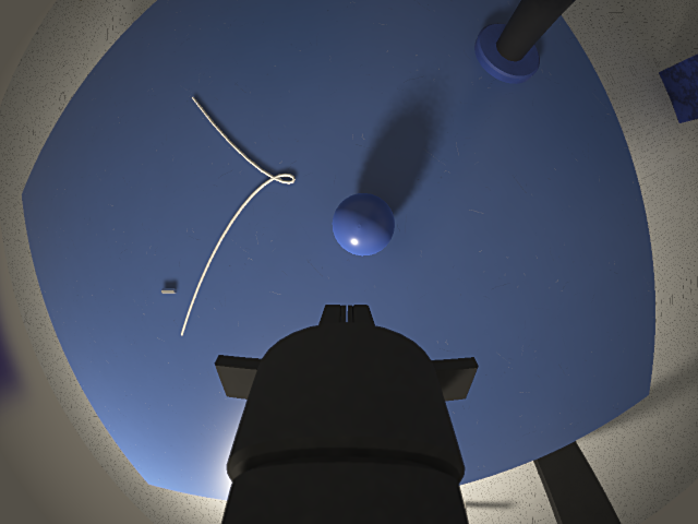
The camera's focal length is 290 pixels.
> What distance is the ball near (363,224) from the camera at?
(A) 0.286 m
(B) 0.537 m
A
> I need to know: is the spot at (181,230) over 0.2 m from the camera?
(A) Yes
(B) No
A
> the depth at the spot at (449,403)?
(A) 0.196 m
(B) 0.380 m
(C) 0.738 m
B
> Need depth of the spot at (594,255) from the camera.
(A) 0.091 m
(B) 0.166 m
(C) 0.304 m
C
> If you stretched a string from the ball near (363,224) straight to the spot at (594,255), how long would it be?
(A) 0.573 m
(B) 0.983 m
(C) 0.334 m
C
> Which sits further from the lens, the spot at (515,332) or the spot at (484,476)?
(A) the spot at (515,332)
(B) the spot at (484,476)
B
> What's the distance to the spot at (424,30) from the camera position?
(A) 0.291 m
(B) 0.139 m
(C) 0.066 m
A
